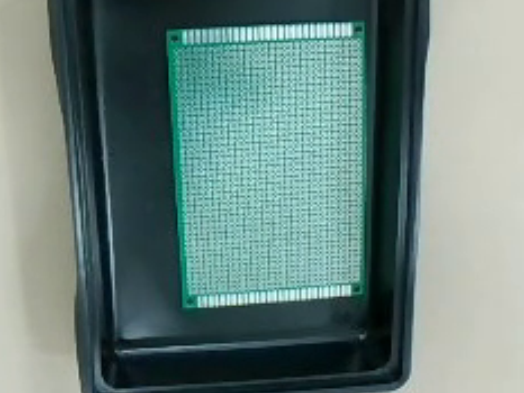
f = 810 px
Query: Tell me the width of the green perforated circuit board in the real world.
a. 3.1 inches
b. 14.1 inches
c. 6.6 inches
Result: a
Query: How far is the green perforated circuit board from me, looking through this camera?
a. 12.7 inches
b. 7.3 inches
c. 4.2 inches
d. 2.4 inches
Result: a
